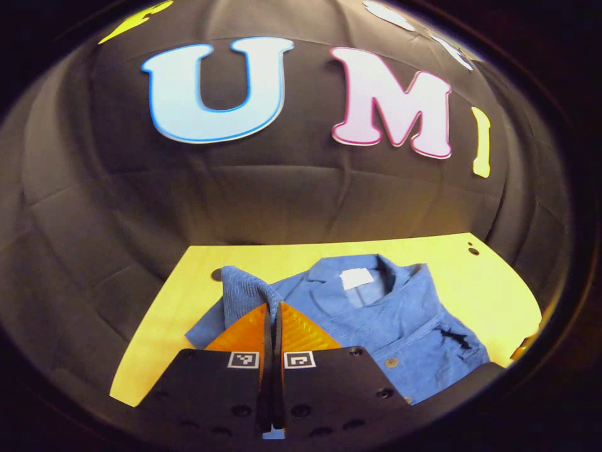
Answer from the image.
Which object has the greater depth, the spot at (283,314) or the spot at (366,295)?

spot at (366,295)

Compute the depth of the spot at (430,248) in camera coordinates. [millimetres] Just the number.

566

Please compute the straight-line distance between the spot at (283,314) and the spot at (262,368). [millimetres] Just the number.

60

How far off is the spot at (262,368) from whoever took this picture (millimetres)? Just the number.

62

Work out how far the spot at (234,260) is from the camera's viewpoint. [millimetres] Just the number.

507

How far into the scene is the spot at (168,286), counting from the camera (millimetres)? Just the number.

392

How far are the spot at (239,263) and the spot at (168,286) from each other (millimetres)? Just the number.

201

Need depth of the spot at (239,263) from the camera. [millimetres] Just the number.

497

